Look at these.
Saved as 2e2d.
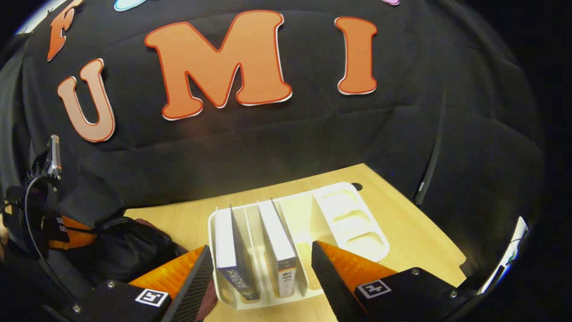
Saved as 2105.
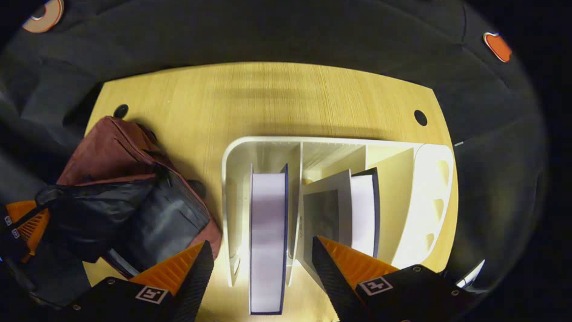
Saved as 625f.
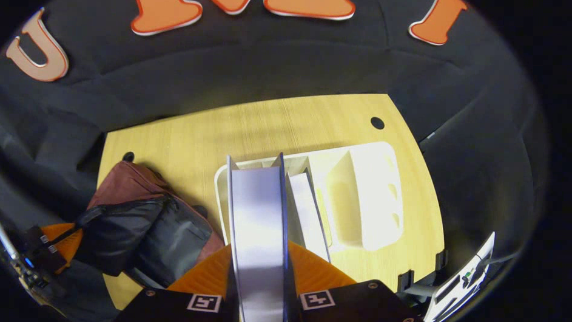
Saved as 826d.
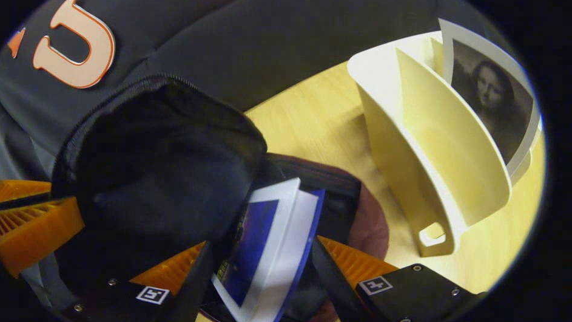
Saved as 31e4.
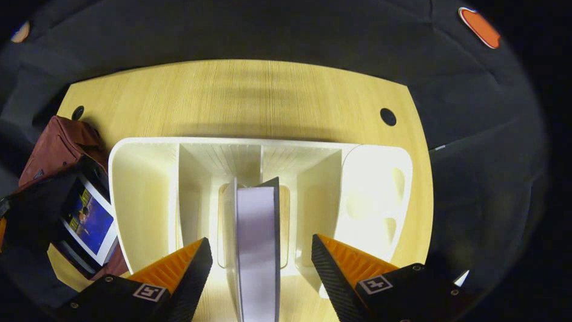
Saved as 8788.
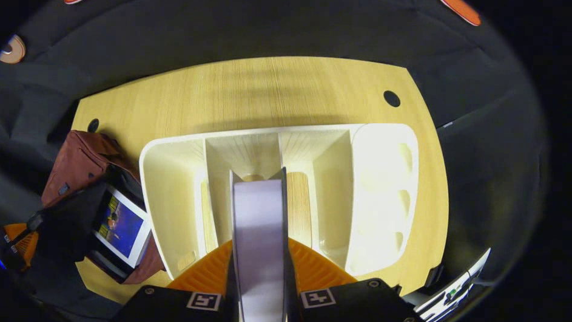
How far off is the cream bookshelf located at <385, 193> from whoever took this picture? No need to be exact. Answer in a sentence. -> The distance from the camera to the cream bookshelf located at <385, 193> comes out to 22cm.
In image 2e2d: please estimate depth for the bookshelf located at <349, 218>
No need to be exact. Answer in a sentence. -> The z-distance from the camera to the bookshelf located at <349, 218> is 40cm.
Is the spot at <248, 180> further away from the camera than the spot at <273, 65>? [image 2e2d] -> yes
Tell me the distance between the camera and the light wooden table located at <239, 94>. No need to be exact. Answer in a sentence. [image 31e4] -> The light wooden table located at <239, 94> appears at a camera distance of 38cm.
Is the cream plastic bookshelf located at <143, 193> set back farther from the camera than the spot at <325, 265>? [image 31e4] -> yes
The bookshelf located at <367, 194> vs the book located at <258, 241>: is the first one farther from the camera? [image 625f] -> yes
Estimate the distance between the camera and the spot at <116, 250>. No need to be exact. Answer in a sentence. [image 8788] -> Looking through the camera, the spot at <116, 250> is about 26cm away.
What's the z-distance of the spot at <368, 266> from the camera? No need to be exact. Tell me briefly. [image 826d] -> From the lens, the spot at <368, 266> is about 9cm away.
